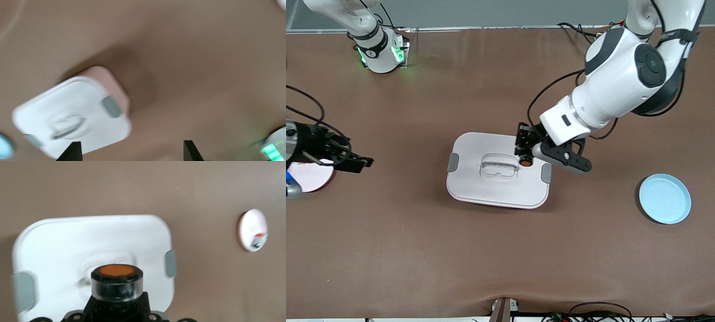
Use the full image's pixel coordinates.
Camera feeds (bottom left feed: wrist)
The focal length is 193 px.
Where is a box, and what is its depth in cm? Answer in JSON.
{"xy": [65, 244], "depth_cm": 34.7}
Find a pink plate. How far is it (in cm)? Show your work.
Location: (252, 229)
Edge pixels: (252, 209), (252, 251)
Size in the image = 251 − 209 = 42 px
Physical size ≈ 18.4 cm
Depth = focal length × physical size / size in the image = 193 × 18.4 / 42 = 84.6 cm
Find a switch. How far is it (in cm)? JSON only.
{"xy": [116, 282], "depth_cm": 11.7}
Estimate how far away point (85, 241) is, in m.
0.365
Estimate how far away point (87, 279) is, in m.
0.365
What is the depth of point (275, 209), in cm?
94.4
